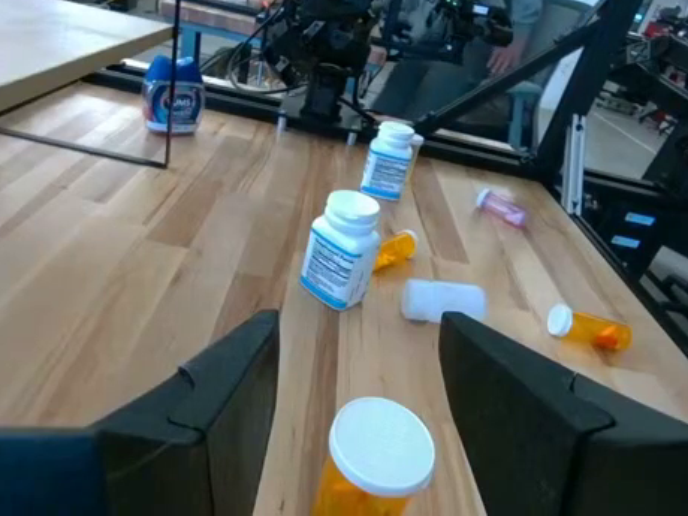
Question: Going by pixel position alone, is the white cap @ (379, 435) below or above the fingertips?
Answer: below

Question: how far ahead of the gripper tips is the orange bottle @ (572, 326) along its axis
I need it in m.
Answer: roughly 0.265 m

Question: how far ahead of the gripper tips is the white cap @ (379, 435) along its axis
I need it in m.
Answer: roughly 0.070 m

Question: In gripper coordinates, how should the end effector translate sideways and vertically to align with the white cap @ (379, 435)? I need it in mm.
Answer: right by 13 mm; down by 88 mm

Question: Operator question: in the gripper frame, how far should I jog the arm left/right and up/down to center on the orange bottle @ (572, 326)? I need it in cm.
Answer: right by 19.8 cm; down by 14.4 cm

